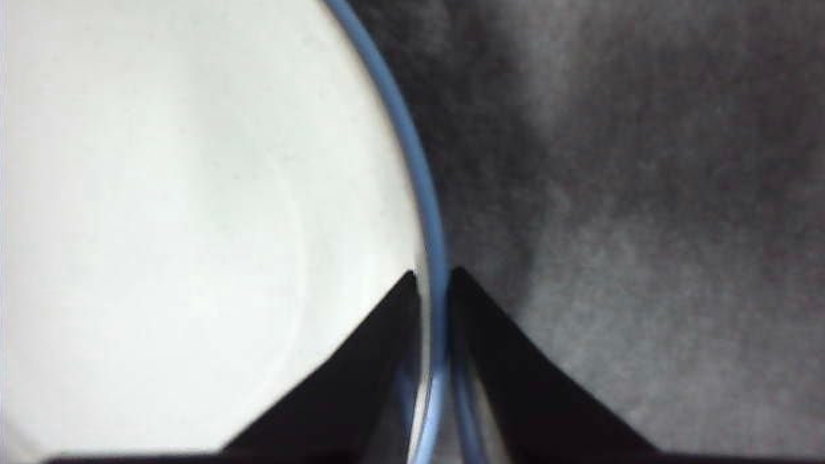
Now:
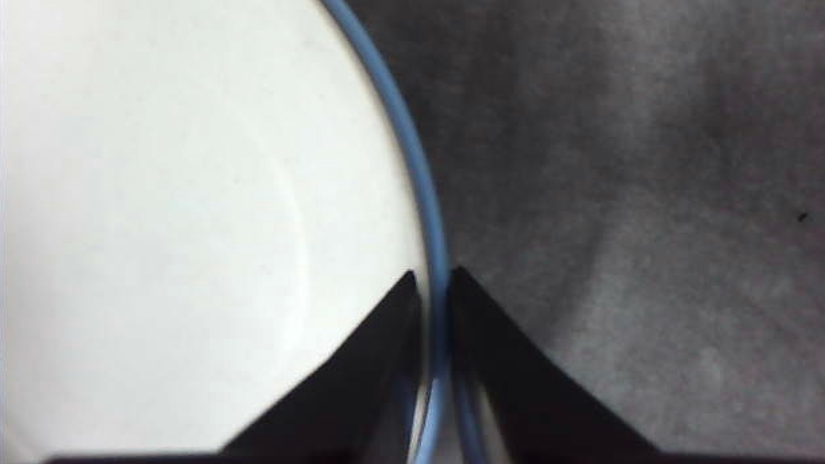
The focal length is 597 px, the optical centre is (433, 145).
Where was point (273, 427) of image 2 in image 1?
on the gripper
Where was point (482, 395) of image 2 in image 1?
on the gripper
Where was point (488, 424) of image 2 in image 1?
on the gripper
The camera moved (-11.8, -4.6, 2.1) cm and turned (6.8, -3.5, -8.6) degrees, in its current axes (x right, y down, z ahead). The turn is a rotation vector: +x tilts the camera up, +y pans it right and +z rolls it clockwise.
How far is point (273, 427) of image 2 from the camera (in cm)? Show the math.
Same point in image 1: it moves with the camera, so can't triangulate
Depth ≈ 7.1 cm
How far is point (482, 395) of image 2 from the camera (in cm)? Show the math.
Same point in image 1: it moves with the camera, so can't triangulate
Depth ≈ 8.4 cm
